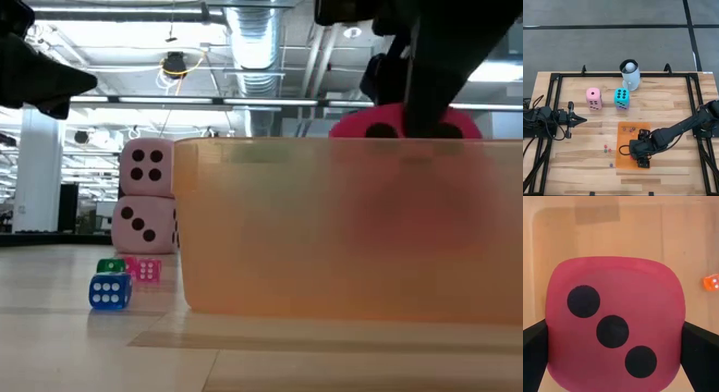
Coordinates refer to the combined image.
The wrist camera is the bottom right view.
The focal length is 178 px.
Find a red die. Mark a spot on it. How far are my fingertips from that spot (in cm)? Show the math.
Where the fingertips would meet: pixel (613, 325), depth ≈ 10.9 cm
Red die: pixel (615, 321), depth ≈ 9.0 cm
Ahead = object depth − fingertip depth = 9.0 − 10.9 = -1.9 cm
Right of the fingertips ≈ -0.1 cm
Down from the fingertips ≈ -0.5 cm
Total distance = √(ahead² + right² + down²) = √((-1.9)² + (-0.1)² + (-0.5)²) = 2.0 cm
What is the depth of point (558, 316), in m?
0.09
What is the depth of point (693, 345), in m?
0.08
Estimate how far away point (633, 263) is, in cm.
9.2
